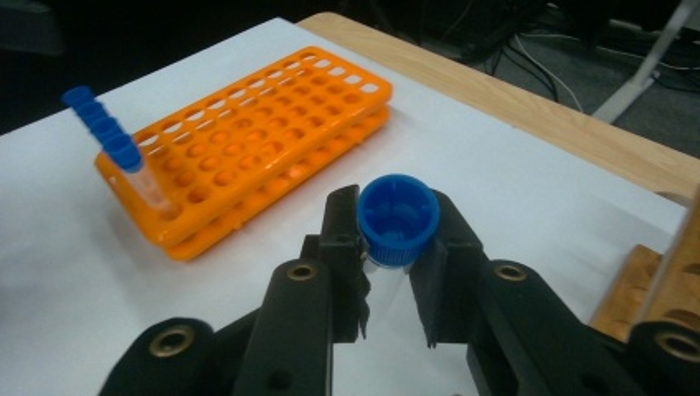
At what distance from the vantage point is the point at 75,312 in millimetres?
259

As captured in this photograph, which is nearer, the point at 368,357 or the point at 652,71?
the point at 368,357

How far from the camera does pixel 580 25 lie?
4.736ft

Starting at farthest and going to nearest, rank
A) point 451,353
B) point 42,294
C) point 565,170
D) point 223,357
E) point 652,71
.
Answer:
point 652,71
point 565,170
point 42,294
point 451,353
point 223,357

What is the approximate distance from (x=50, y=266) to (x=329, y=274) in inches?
12.65

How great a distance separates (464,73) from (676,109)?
53.51 inches

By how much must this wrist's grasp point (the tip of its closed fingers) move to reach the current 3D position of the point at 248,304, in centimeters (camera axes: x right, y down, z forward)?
(-8.1, 7.0, 14.3)

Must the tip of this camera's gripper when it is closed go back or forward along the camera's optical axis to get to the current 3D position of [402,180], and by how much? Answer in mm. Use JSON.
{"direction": "back", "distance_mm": 28}

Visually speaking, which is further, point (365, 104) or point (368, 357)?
point (365, 104)

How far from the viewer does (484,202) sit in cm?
30.2

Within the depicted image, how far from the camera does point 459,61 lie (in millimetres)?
1570

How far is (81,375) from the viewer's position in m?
0.230

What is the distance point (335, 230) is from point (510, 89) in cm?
43.2

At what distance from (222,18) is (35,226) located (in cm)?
102.8

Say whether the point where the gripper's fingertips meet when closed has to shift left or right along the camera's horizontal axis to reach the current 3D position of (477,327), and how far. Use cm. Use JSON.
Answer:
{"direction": "right", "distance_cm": 1.7}

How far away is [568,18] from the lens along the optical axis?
1.546m

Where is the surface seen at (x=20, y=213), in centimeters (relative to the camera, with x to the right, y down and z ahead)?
(-29.7, 1.5, 32.2)

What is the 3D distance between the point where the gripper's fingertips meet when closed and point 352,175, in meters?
0.220

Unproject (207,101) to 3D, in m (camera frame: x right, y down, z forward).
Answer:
(-0.132, -0.090, 0.334)

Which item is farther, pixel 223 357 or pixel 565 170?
pixel 565 170

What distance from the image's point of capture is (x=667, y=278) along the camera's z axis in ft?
0.532

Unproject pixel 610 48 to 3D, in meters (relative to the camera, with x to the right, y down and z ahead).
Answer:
(1.176, -0.671, 1.605)

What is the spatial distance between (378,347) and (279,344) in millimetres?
197

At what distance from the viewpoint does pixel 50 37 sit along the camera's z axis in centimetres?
19.7

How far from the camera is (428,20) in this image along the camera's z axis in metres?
1.457

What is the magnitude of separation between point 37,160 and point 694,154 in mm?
1661

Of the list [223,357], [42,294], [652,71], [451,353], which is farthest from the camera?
[652,71]
